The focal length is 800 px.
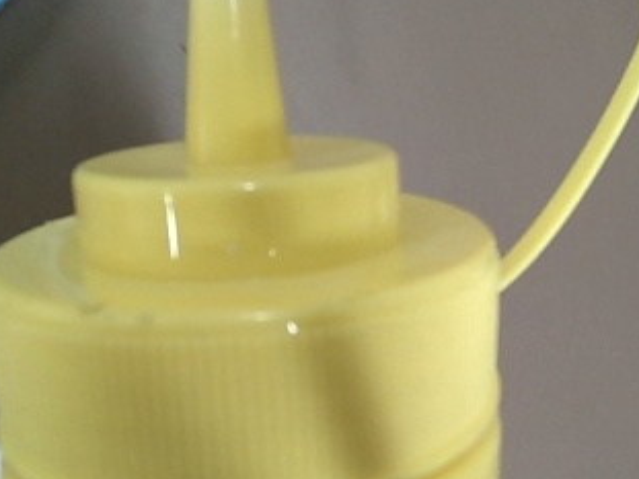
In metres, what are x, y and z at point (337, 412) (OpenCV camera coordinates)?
(0.002, 0.015, 0.069)

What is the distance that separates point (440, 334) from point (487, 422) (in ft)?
0.110

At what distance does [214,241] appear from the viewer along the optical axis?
7.2cm

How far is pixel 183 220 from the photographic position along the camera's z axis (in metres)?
0.073

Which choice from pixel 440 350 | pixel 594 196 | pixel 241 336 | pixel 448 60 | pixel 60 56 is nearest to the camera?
pixel 241 336

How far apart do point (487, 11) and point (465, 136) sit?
55 mm

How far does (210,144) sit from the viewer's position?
0.350 ft

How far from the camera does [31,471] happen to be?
72 mm

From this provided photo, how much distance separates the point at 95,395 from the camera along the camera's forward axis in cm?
6.6

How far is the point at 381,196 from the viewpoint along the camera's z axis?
0.117m

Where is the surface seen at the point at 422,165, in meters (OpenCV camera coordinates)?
(0.046, -0.032, 0.353)

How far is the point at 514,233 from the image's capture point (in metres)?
0.367

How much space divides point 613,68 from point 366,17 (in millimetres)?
120

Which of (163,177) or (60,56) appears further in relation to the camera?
(60,56)

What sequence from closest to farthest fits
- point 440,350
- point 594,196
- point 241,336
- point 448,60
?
point 241,336, point 440,350, point 448,60, point 594,196

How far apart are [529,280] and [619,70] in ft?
0.347

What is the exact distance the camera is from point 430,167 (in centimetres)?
35.4

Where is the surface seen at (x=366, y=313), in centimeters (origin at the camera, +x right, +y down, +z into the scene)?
(0.4, 0.7, 7.1)

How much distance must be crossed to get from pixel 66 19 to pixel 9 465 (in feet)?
0.876

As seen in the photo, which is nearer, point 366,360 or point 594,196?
point 366,360

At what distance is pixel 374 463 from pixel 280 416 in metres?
0.011

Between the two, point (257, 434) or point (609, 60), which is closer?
point (257, 434)

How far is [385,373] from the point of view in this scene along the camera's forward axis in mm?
72
